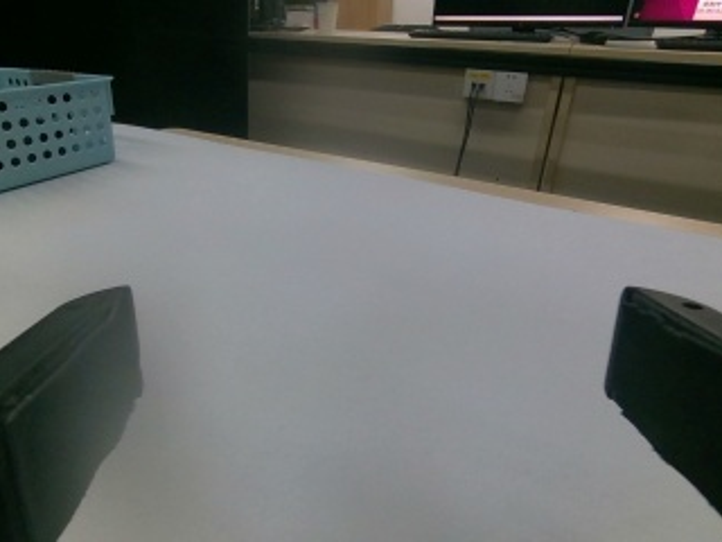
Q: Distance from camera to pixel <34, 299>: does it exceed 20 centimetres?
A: Yes
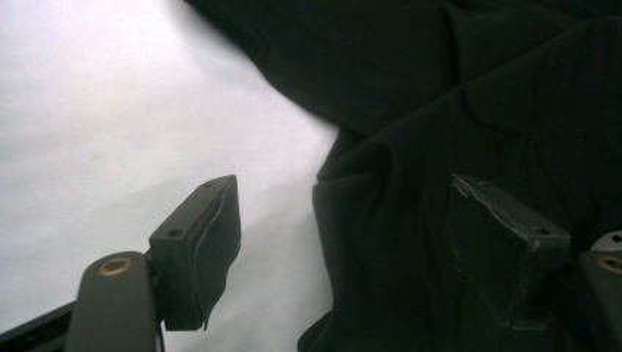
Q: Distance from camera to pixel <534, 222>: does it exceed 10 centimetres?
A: No
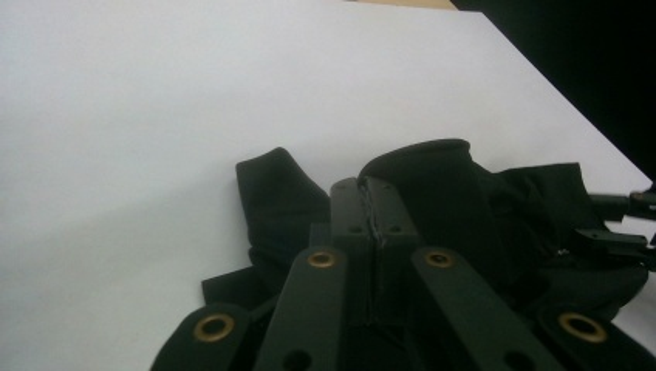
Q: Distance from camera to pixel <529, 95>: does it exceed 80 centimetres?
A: No
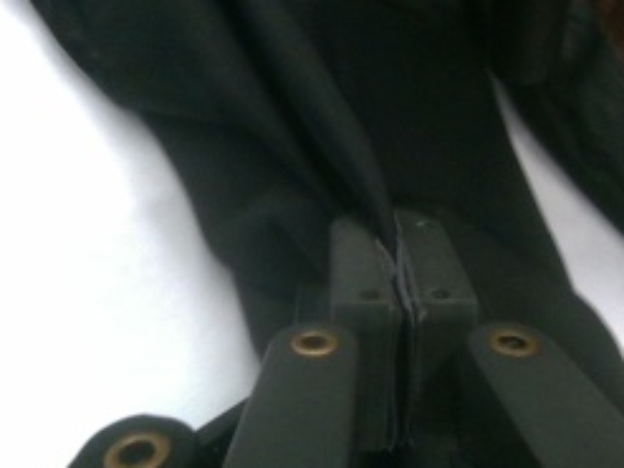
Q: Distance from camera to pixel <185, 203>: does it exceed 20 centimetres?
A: No
